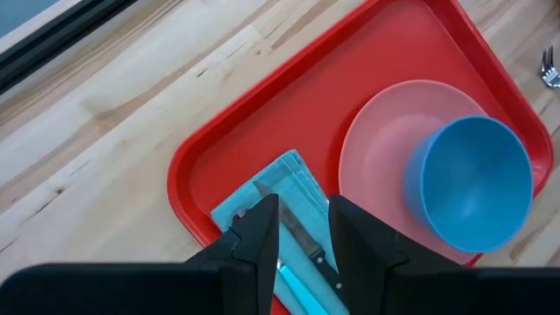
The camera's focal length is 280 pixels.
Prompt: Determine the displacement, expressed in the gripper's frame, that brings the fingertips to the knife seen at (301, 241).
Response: right 1.2 centimetres, down 14.5 centimetres and forward 18.1 centimetres

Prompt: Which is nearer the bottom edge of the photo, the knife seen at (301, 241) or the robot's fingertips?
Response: the knife seen at (301, 241)

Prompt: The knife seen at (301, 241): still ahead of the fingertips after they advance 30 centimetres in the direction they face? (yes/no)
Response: no

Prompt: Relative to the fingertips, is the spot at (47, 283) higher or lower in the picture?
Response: lower

